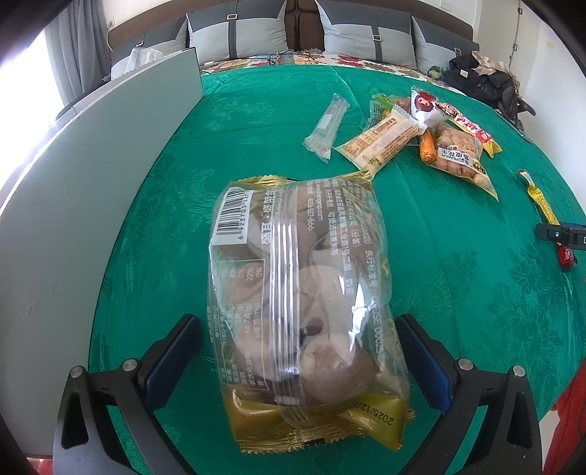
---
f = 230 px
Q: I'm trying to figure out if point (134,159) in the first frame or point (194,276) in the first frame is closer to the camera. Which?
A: Point (194,276) in the first frame.
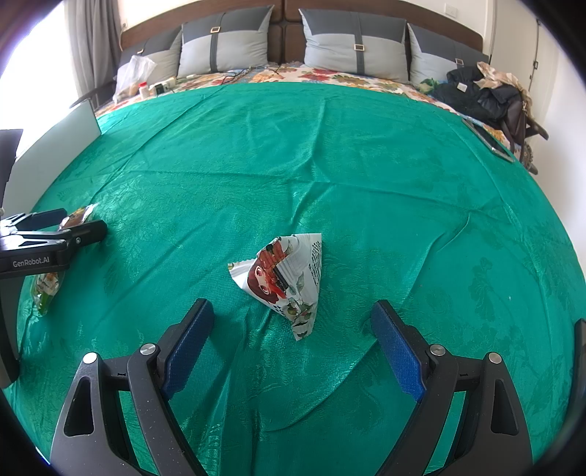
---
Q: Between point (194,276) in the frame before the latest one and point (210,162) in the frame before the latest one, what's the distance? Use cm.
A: 11.5 cm.
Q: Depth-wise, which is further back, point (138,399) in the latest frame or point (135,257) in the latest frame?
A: Point (135,257) in the latest frame.
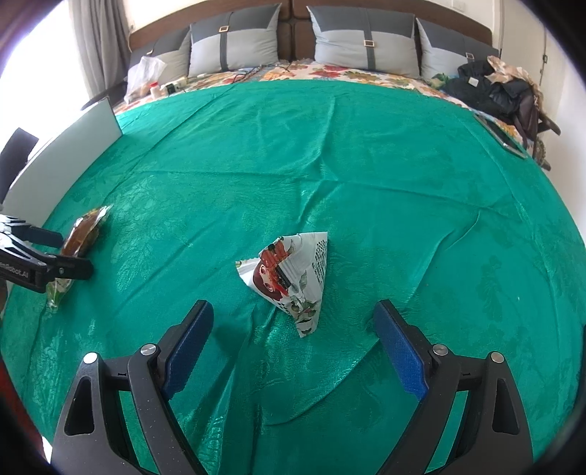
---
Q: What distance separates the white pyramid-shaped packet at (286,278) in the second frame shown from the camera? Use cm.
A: 8.9 cm.
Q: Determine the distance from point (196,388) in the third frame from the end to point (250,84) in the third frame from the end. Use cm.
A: 44.7 cm.
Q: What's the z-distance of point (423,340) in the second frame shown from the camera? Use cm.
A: 7.5 cm.
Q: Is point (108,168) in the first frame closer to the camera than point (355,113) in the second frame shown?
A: Yep.
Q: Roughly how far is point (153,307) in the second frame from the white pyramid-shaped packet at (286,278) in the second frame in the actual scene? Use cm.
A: 9.3 cm.
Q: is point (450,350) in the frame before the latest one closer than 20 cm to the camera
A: Yep.
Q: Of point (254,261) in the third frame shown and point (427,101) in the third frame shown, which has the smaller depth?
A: Point (254,261) in the third frame shown.
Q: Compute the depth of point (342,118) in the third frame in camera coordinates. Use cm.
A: 26.5 cm.
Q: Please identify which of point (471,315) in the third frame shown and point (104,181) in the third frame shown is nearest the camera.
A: Point (471,315) in the third frame shown.
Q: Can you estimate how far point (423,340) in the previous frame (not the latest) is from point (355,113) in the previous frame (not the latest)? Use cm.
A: 32.9 cm.
